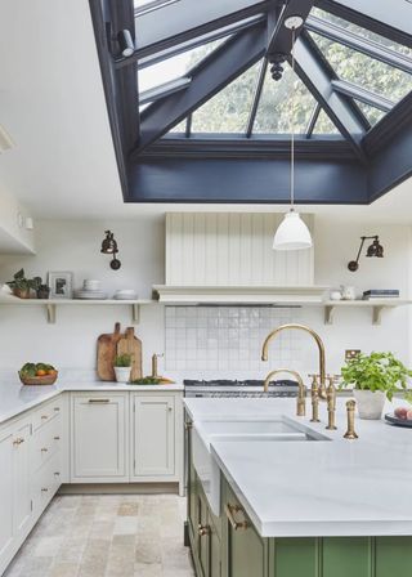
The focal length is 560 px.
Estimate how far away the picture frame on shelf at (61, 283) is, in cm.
513.7
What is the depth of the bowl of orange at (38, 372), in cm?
452.3
